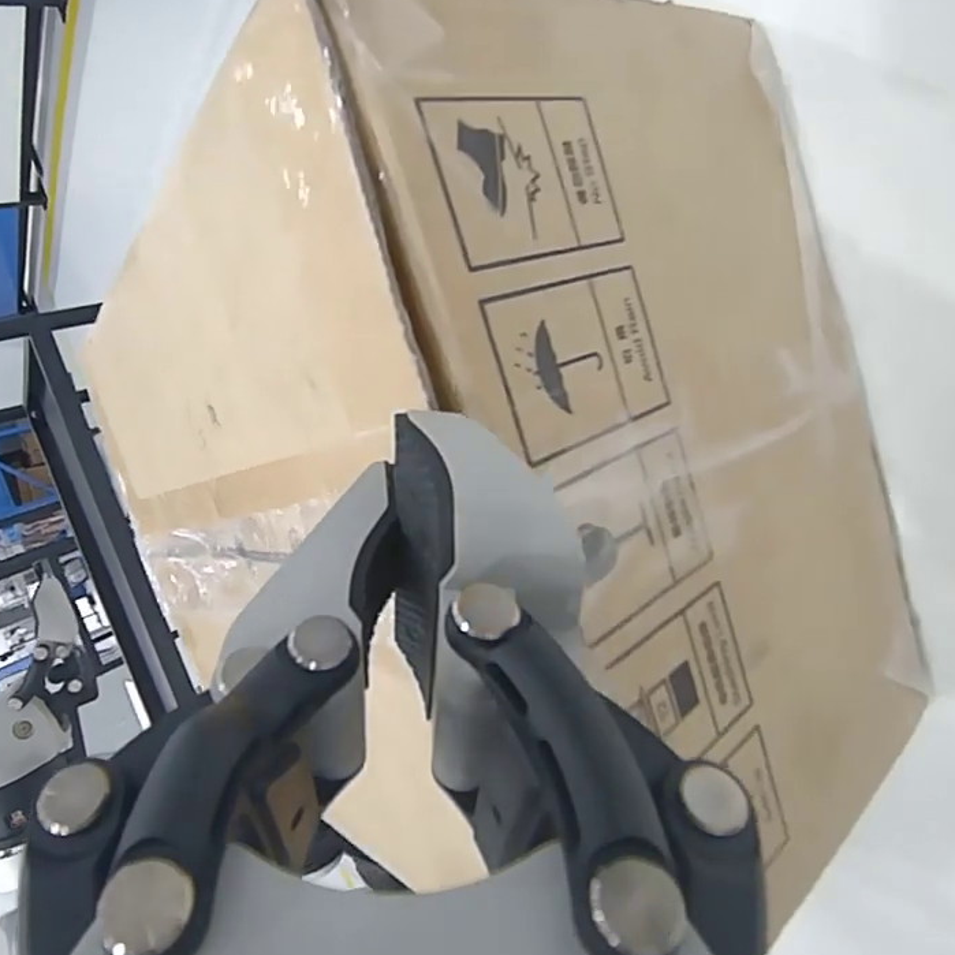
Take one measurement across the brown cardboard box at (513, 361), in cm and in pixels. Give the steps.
Actual size ≈ 25.7 cm
Opposite edges: (159, 199), (892, 534)
Size in pixels = √((892 − 159)² + (534 − 199)²) = 806 px
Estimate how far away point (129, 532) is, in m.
0.73
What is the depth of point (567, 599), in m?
0.09
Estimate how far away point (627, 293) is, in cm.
15.1
